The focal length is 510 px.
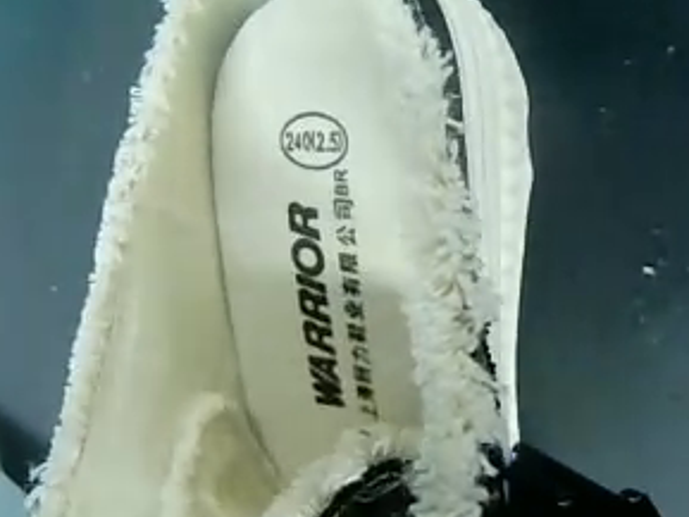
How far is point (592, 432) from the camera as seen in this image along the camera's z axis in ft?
0.382

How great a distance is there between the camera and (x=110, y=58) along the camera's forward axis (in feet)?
0.573

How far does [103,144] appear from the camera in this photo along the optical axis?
0.182 metres

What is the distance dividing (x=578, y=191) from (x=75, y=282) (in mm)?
208

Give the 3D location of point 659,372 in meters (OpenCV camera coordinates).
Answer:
(0.077, 0.029, 0.106)

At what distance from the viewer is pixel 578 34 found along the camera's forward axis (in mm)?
101

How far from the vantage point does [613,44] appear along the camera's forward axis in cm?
9.7

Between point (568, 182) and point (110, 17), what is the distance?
0.182 meters

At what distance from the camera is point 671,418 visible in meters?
0.106

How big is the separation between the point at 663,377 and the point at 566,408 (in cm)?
2.7

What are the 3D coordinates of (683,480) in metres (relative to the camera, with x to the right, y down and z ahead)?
(0.089, 0.063, 0.107)

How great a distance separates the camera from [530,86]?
108 millimetres

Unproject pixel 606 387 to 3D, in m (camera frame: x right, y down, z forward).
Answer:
(0.065, 0.033, 0.113)

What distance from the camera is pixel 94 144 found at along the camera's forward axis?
0.186 m

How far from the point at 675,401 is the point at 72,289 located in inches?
9.38

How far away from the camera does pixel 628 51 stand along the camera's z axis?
0.315ft

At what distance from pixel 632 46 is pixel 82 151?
0.202 m

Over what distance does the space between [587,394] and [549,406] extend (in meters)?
0.011
